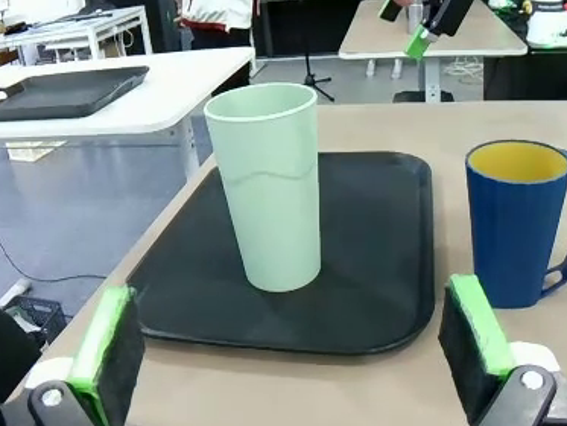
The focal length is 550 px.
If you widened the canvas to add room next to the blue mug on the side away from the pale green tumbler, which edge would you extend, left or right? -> Right.
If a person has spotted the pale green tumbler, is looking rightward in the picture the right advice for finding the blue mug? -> Yes.
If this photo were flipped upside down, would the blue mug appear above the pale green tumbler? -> Yes.
